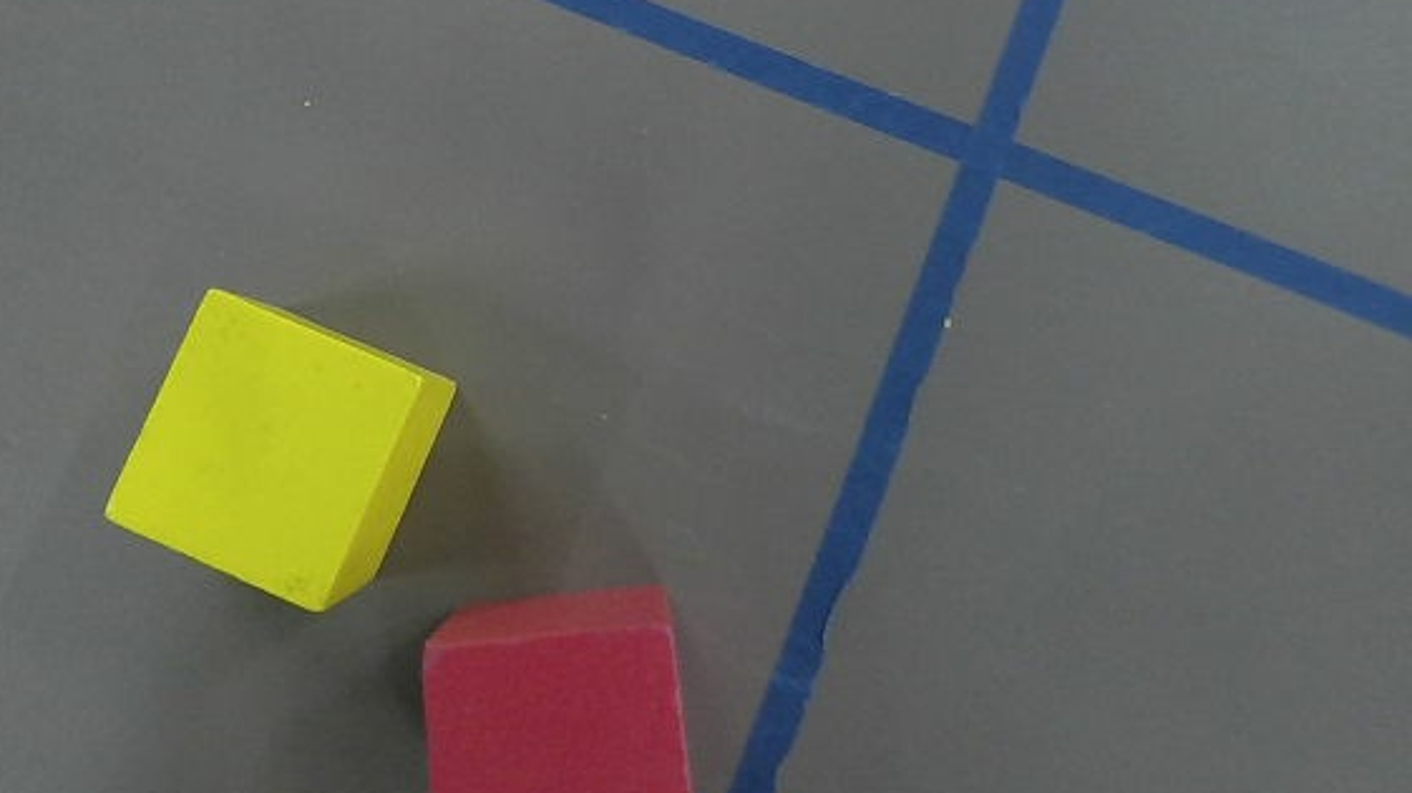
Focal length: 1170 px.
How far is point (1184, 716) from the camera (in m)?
0.253
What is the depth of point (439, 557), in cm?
26.6
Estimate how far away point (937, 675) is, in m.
0.257
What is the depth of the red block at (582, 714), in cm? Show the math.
Real span ≈ 4.5 cm
Edges: (429, 726), (680, 707)
Apparent span = √((680 - 429)² + (726 - 707)²) = 252 px
Depth = focal length · real span / apparent span = 1170 · 4.5 / 252 = 20.9 cm
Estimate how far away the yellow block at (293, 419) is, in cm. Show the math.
Real span ≈ 4.8 cm
Edges: (226, 573), (331, 333)
Apparent span = √((331 - 226)² + (573 - 333)²) = 262 px
Depth = focal length · real span / apparent span = 1170 · 4.8 / 262 = 21.4 cm
